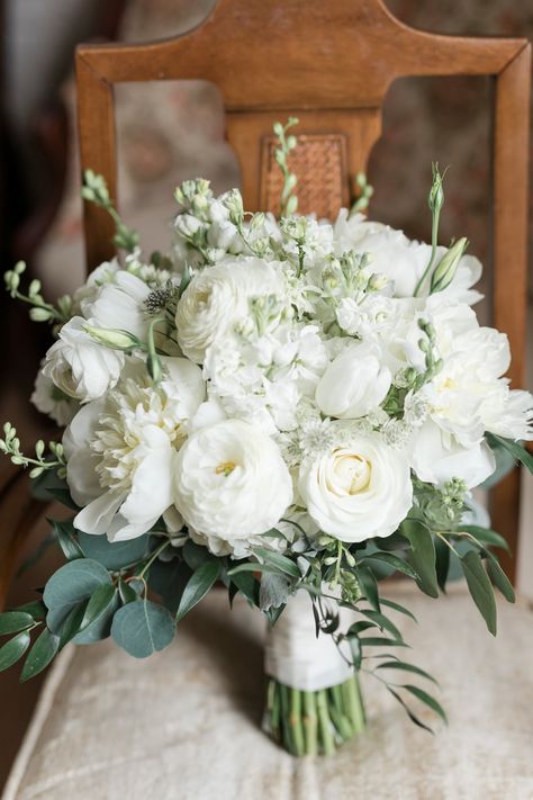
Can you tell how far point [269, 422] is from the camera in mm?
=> 885
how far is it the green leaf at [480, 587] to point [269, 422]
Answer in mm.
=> 187
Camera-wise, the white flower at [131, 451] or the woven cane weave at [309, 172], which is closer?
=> white flower
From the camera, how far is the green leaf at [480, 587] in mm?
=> 925
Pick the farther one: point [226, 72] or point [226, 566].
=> point [226, 72]
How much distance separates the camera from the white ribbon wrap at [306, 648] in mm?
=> 1047
